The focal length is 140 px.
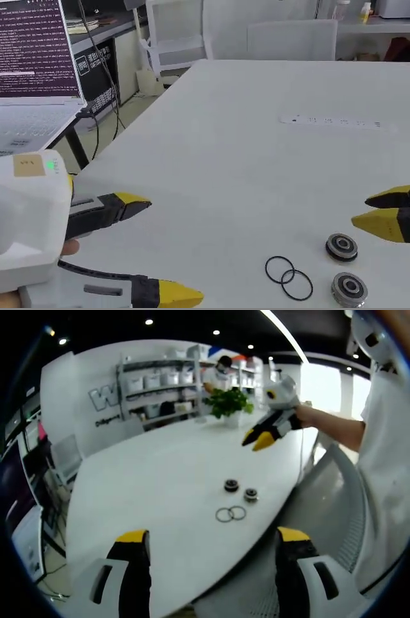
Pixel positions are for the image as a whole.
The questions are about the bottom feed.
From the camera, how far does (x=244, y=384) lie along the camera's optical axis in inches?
131.14

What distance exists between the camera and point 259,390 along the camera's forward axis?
395.8cm

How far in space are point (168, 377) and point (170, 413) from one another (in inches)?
26.71

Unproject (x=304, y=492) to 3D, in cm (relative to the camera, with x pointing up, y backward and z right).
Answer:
(-7.1, -30.9, 26.6)

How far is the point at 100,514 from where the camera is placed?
1.022 feet

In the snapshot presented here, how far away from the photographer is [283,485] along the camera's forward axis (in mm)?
386

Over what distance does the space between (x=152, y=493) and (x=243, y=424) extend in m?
0.947

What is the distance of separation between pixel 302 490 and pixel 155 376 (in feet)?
7.958

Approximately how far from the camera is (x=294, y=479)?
0.402 meters

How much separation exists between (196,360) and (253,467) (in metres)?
2.620

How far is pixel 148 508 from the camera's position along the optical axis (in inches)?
13.49

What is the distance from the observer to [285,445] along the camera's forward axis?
661 millimetres

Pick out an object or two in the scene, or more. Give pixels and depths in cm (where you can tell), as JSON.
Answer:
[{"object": "rubber rings", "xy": [231, 514]}, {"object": "metal wheels", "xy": [231, 485], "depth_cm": 38.4}]

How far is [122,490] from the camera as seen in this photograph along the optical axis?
0.418 m

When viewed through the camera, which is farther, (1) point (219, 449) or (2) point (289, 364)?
(2) point (289, 364)

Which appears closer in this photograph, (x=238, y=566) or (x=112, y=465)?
(x=238, y=566)

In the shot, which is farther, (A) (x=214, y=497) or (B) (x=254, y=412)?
(B) (x=254, y=412)

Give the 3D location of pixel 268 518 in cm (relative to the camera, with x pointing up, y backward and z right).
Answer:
(-12.4, -28.9, 14.3)
